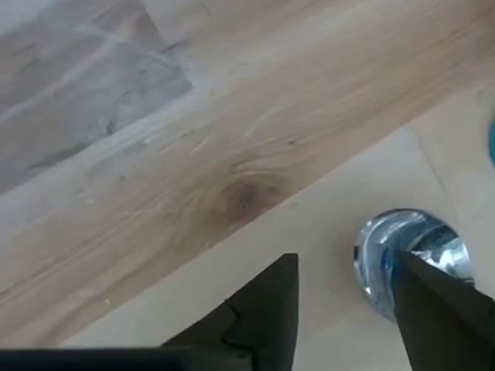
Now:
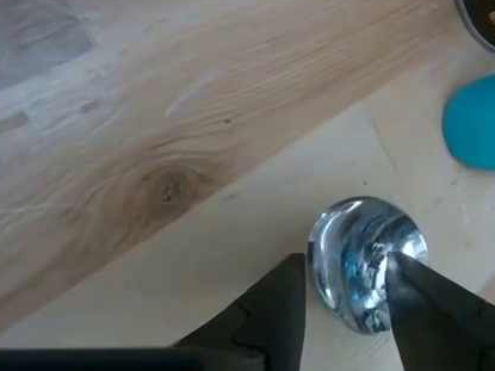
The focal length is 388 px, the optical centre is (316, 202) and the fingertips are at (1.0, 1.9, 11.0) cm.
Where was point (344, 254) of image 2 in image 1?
[384, 258]
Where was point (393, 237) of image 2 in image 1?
[431, 246]
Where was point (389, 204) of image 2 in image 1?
[429, 215]
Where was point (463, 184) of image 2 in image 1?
out of view
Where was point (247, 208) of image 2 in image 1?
[306, 215]
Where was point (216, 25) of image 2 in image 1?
[284, 64]
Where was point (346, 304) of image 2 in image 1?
[386, 301]
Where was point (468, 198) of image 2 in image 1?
out of view
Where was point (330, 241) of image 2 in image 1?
[372, 247]
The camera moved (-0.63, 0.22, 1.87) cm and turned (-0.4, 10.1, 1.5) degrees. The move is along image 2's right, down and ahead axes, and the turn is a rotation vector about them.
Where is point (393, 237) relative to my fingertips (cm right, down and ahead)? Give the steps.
Same point in image 1: (431, 246)
Lens distortion: small
Corrected for the turn = (431, 246) rotated by (0.4, -10.1, -1.5) degrees = (361, 240)
Shift in x = 361 - 393 = -32 px
Pixels from centre = 361 - 316 = 45 px
Depth = (focal length * move right - pixels from centre * move ahead) / shift = (388 * (-0.63) - 45 * 1.87) / (-32) = (-244.44 - 84.15) / (-32) = -328.59 / (-32) = 10.3 cm
Right of the camera = (x - centre x) * depth / focal length = (393 - 316) * 10.3 / 388 = 2.0 cm
Down from the camera = (y - centre y) * depth / focal length = (237 - 202) * 10.3 / 388 = 0.9 cm
Offset = (right, down, depth) - fingertips = (2.0, 0.9, 10.3) - (1.0, 1.9, 11.0) = (1.0, -1.0, -0.7) cm
Between the fingers? maybe
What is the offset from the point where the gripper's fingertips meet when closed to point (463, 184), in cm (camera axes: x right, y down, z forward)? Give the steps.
Same point in image 1: out of view, so can't triangulate
Depth by eye ~ 14.4 cm
Right of the camera = (x - centre x) * depth / focal length = (463 - 316) * 14.4 / 388 = 5.5 cm
Down from the camera = (y - centre y) * depth / focal length = (184 - 202) * 14.4 / 388 = -0.7 cm
Offset = (right, down, depth) - fingertips = (5.5, -0.7, 14.4) - (1.0, 1.9, 11.0) = (4.5, -2.6, 3.4) cm
Between the fingers? no
